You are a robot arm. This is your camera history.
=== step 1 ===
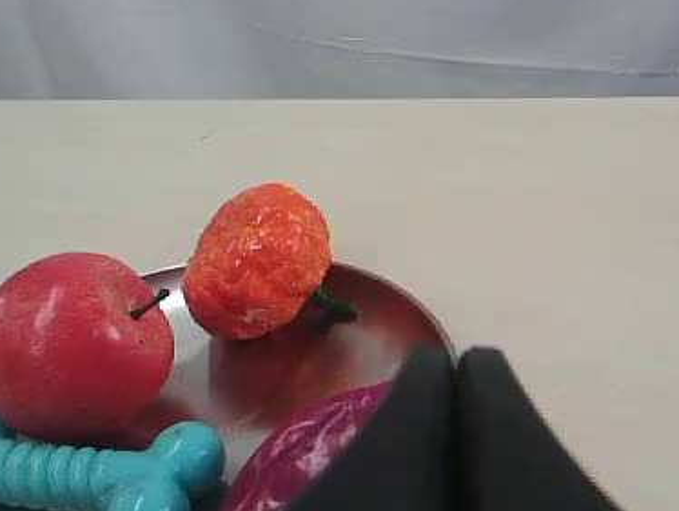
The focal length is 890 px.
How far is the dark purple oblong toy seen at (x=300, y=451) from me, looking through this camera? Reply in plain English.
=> Relative to the camera, the dark purple oblong toy seen at (x=300, y=451) sits at a depth of 35.2 centimeters.
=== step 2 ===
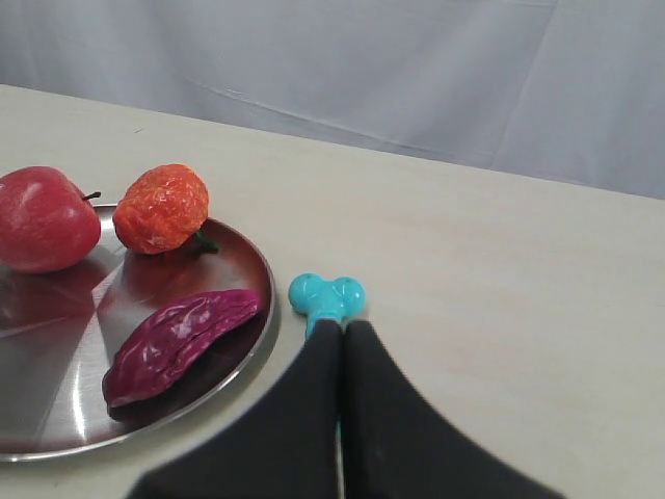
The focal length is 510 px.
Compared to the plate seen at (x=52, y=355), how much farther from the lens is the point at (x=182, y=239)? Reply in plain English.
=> How much farther the point at (x=182, y=239) is than the plate seen at (x=52, y=355) from the camera: 8.7 centimeters.
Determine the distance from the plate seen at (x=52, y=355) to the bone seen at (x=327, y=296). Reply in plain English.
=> Going straight from the plate seen at (x=52, y=355) to the bone seen at (x=327, y=296) covers 18.8 centimeters.
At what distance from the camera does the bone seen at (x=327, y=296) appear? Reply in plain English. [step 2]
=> Looking through the camera, the bone seen at (x=327, y=296) is about 38.1 centimeters away.
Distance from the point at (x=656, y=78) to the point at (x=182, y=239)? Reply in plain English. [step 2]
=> Measured in 3D, the distance from the point at (x=182, y=239) to the point at (x=656, y=78) is 83.2 centimeters.
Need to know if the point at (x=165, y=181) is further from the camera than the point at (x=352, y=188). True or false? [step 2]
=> false
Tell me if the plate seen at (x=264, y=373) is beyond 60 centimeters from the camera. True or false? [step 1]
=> false
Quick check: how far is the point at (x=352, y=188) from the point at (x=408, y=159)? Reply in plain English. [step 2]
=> The straight-line distance between the point at (x=352, y=188) and the point at (x=408, y=159) is 12.4 centimeters.
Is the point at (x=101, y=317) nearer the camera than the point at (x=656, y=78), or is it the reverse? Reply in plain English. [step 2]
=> Between the point at (x=101, y=317) and the point at (x=656, y=78), the lens is nearest to the point at (x=101, y=317).
